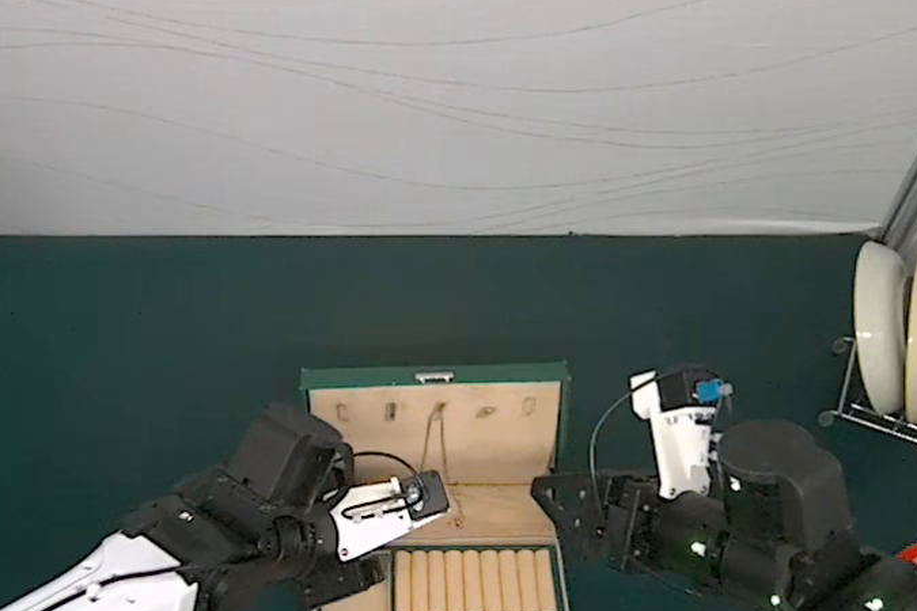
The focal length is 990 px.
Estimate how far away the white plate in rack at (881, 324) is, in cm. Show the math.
Edges: (881, 239), (881, 409)
Physical size ≈ 17.4 cm
Size in the image = 409 - 239 = 170 px
Depth = focal length × physical size / size in the image = 990 × 17.4 / 170 = 101.3 cm
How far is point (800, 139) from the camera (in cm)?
117.3
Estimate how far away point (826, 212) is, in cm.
124.6
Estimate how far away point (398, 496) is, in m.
0.73
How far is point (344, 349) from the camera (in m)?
1.14
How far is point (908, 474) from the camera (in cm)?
102.7
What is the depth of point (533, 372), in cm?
84.1
